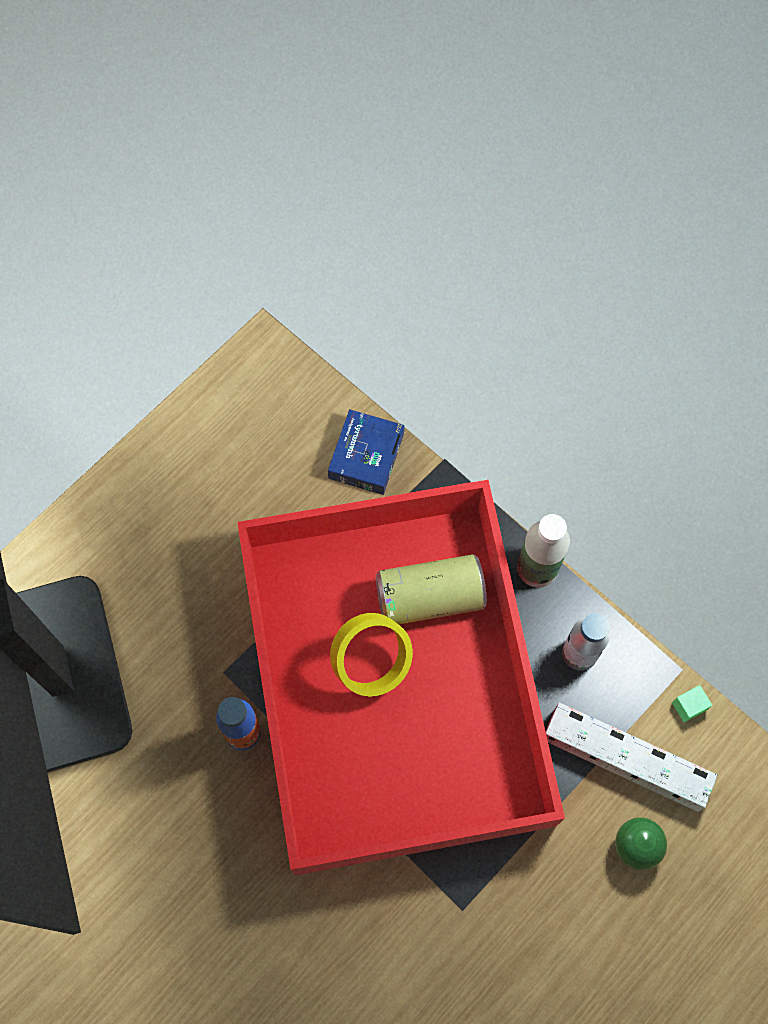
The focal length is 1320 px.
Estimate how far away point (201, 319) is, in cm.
265.9
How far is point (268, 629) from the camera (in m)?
1.572
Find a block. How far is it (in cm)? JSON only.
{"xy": [692, 703], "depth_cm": 151.7}
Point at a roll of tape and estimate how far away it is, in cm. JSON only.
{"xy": [395, 670], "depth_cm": 153.0}
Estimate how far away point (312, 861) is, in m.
1.410
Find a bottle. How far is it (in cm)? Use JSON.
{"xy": [543, 551], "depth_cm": 148.8}
